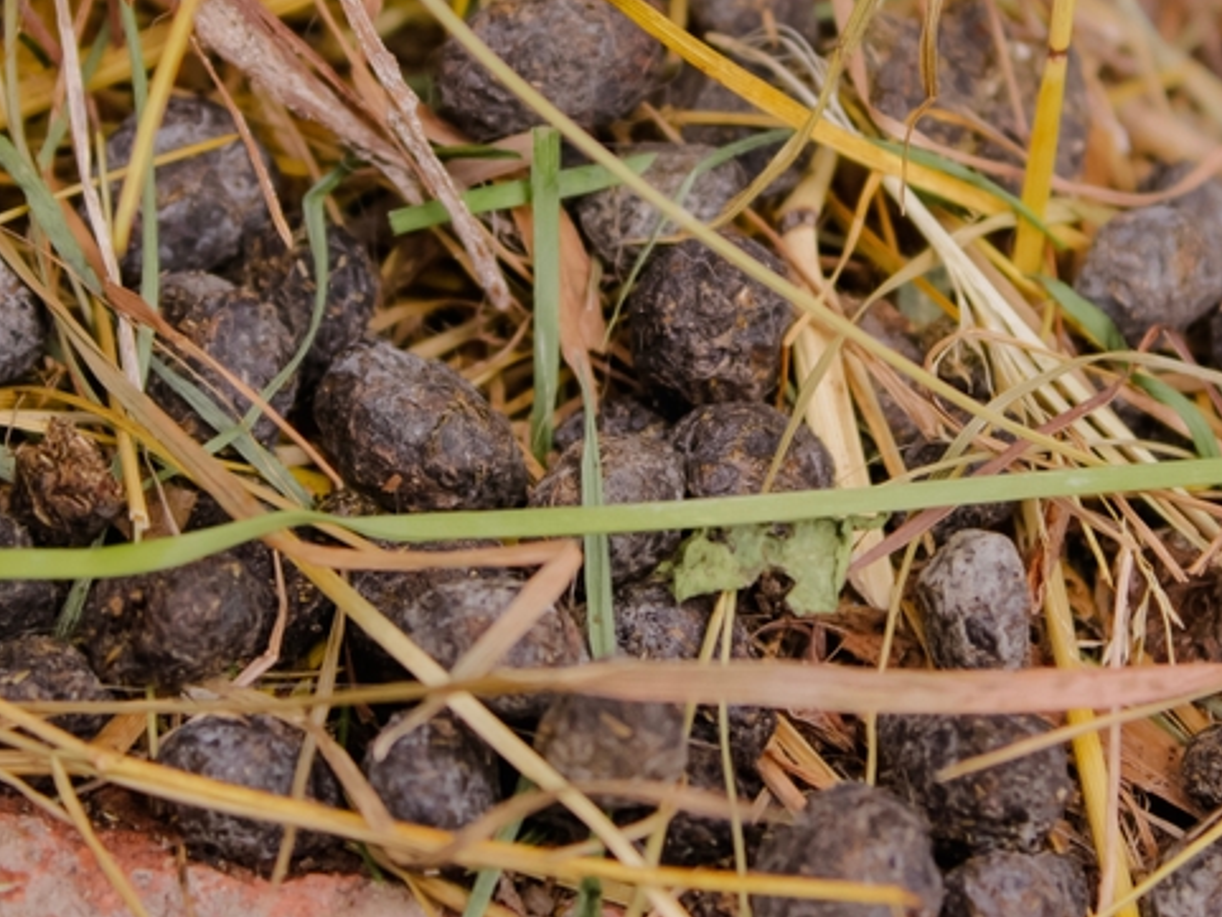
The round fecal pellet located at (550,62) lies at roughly twelve centimetres from the camera.
